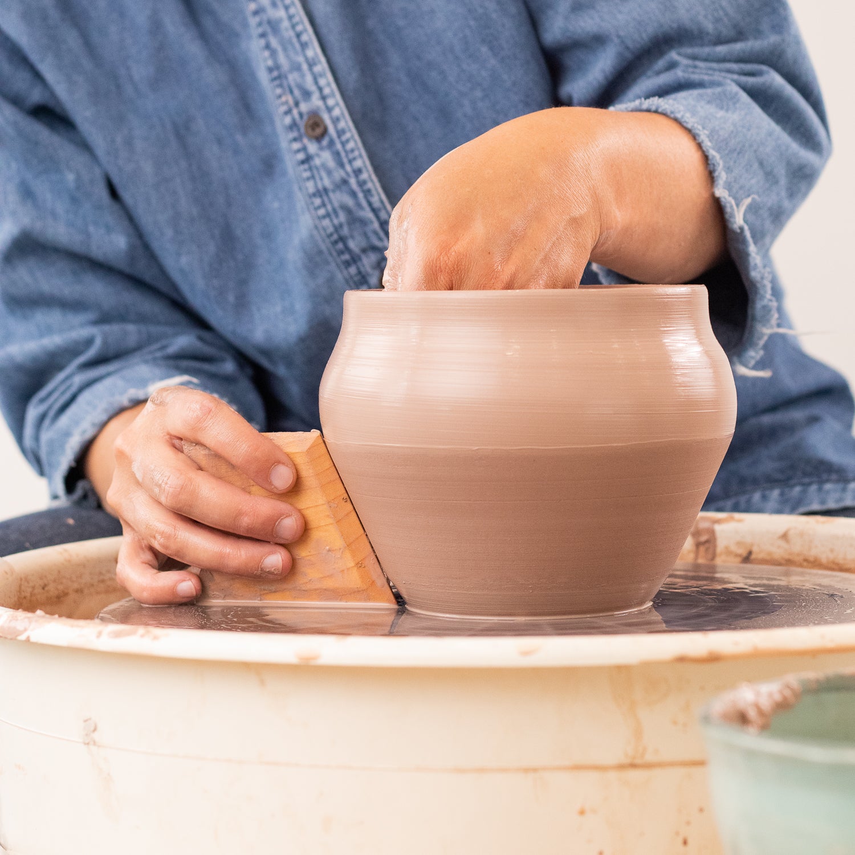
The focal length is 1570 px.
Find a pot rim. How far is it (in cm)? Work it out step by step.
Pixel: (537, 292)
Opposite edges: (345, 295), (704, 287)
Span in the image = sqrt((704 - 345)^2 + (295 - 287)^2) = 359 px
Physical span: about 16.3 cm
Depth = focal length * physical span / span in the image = 1570 * 16.3 / 359 = 71.3 cm
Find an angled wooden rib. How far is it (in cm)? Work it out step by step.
Pixel: (321, 541)
Opposite edges: (203, 446), (349, 601)
Span in the image = sqrt((349 - 203)^2 + (601 - 446)^2) = 213 px
Physical span: about 10.9 cm
Depth = focal length * physical span / span in the image = 1570 * 10.9 / 213 = 80.3 cm
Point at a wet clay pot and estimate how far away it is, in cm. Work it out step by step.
Pixel: (529, 439)
Opposite edges: (331, 446), (731, 432)
Span in the image = sqrt((731 - 331)^2 + (446 - 432)^2) = 400 px
Physical span: about 18.4 cm
Depth = focal length * physical span / span in the image = 1570 * 18.4 / 400 = 72.2 cm
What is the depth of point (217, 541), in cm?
80.7
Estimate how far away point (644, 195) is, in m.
0.88
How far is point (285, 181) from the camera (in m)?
1.17
